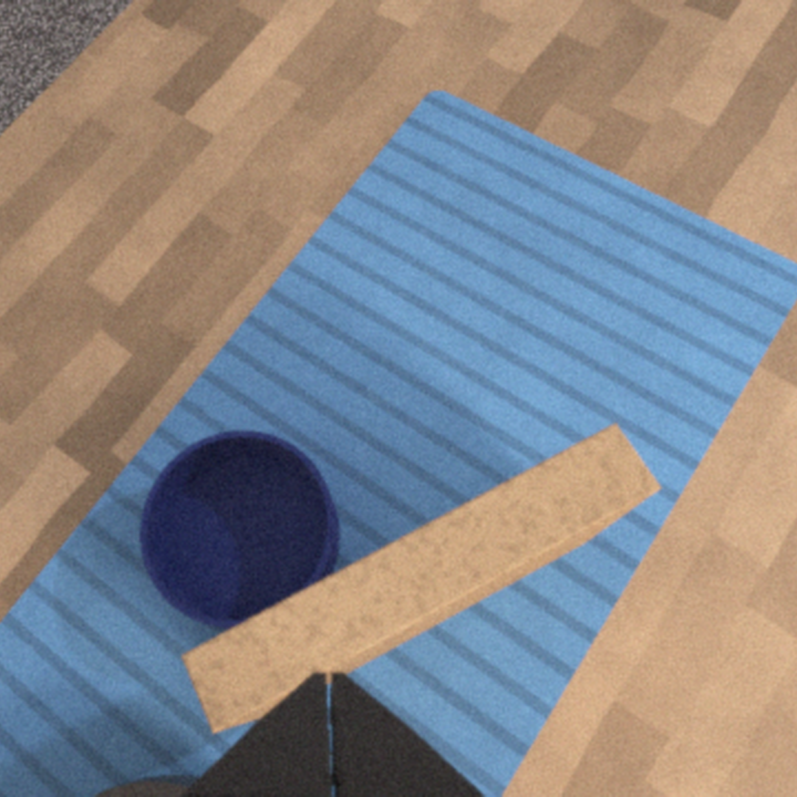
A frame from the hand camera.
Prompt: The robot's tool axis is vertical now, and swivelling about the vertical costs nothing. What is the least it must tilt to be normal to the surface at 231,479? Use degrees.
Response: 0 deg

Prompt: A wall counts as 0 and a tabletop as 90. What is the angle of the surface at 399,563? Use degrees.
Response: 90 deg

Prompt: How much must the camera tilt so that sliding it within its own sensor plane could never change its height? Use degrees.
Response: 20 deg

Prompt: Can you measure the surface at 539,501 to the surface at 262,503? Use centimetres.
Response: 15 cm

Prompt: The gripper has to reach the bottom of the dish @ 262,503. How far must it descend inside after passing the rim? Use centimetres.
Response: 3 cm

